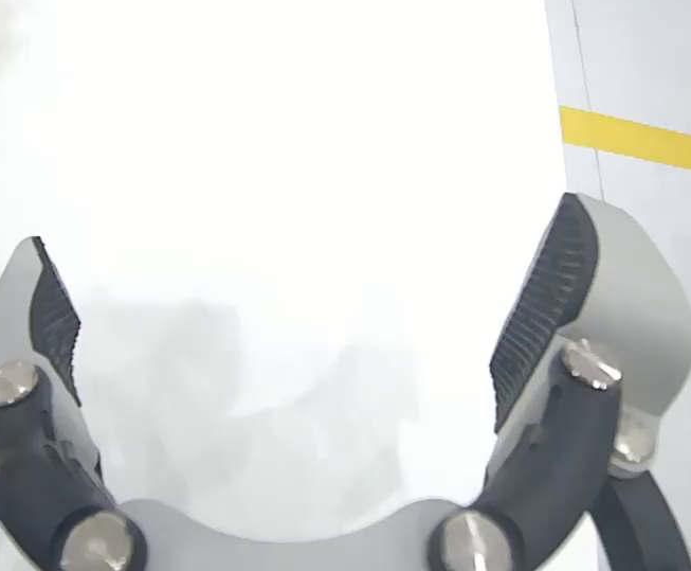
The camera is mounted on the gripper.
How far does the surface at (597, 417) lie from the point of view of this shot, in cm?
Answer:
7.5 cm
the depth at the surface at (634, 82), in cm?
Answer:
115.1 cm
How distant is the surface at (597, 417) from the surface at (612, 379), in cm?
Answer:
0.6 cm
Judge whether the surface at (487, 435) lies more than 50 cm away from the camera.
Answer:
Nope
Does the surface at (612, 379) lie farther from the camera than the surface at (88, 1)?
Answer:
Nope
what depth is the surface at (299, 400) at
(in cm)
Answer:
20.0 cm
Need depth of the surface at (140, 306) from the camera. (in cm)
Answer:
19.7 cm
